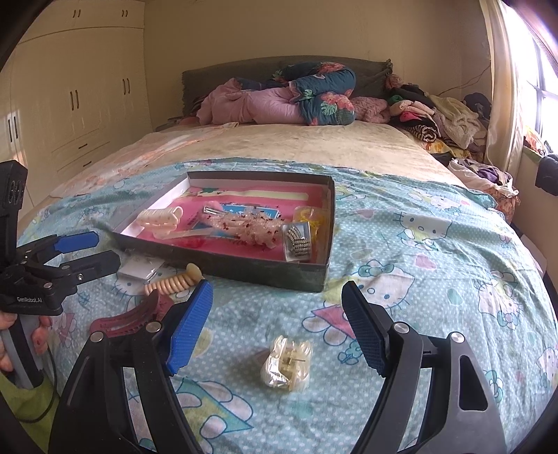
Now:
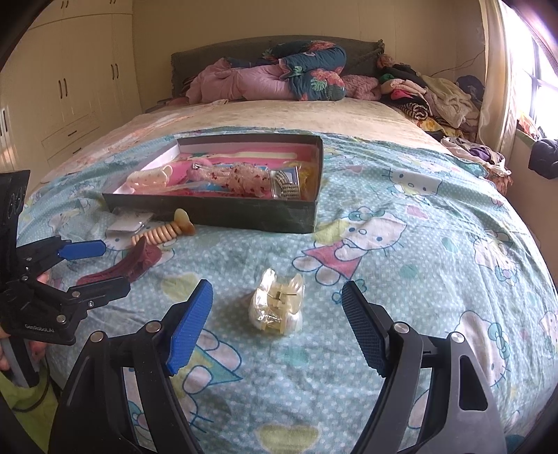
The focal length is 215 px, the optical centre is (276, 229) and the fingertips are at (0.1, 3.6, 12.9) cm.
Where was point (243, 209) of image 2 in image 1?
[255, 268]
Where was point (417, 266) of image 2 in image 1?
[420, 325]
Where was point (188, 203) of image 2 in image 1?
[199, 254]
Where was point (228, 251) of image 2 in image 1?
[241, 311]
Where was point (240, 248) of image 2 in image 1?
[252, 308]
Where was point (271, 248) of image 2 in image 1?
[282, 308]
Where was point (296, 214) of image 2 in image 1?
[308, 275]
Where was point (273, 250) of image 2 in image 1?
[284, 311]
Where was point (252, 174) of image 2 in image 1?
[264, 230]
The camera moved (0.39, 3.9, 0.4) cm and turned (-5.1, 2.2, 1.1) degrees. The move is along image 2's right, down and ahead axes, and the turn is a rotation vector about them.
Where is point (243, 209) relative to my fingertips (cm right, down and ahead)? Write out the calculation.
Match in image 1: (255, 268)
Lens distortion: small
Without the rotation = (255, 268) rotated by (5.1, -2.2, -1.1) degrees = (247, 249)
Disparity in y = 249 - 209 = 40 px
Pixels from centre = 249 - 229 = 20 px
Depth = (focal length * move down - pixels from centre * move ahead) / disparity = (215 * 3.9 - 20 * 0.4) / 40 = (838.5 - 8) / 40 = 830.5 / 40 = 20.8 cm
Right of the camera = (x - centre x) * depth / focal length = (243 - 276) * 20.8 / 215 = -3.2 cm
Down from the camera = (y - centre y) * depth / focal length = (209 - 229) * 20.8 / 215 = -1.9 cm
From the fingertips = (right, down, depth) - fingertips = (-3.2, -1.9, 20.8) - (0.1, 3.6, 12.9) = (-3.3, -5.5, 7.9) cm
Between the fingers? no
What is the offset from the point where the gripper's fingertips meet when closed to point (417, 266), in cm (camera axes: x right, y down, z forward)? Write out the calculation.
Match in image 1: (420, 325)
Lens distortion: too large to triangulate
Estimated depth: about 16.2 cm
Right of the camera: about 12.7 cm
Down from the camera: about 3.4 cm
From the fingertips = (right, down, depth) - fingertips = (12.7, 3.4, 16.2) - (0.1, 3.6, 12.9) = (12.6, -0.2, 3.3) cm
Between the fingers? no
